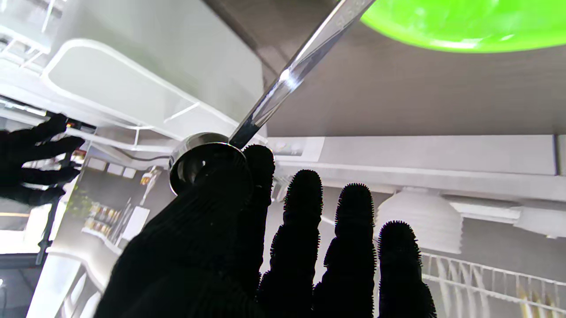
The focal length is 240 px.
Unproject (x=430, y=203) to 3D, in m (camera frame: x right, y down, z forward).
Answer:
(0.218, 0.050, 0.343)

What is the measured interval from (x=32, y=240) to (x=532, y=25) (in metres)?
3.651

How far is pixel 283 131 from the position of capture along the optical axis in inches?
20.43

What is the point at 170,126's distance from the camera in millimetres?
197

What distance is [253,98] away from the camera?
0.214 m

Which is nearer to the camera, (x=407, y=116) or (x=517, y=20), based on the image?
(x=517, y=20)

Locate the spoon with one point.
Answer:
(283, 79)

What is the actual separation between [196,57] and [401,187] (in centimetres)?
34.0

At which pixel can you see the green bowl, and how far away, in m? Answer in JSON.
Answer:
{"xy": [464, 26], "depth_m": 0.130}

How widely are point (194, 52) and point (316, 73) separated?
6.32 inches

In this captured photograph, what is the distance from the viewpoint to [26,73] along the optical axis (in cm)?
40.6

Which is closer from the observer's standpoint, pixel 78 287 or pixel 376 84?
pixel 376 84

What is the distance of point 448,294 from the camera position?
0.983ft

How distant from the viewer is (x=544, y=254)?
270 millimetres

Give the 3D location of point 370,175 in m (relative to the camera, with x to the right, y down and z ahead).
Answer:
(0.158, 0.012, 0.407)

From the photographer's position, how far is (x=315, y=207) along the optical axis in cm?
12.5

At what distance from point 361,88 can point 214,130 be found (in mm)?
184

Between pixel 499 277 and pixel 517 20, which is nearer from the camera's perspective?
pixel 517 20

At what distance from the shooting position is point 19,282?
304.2 cm
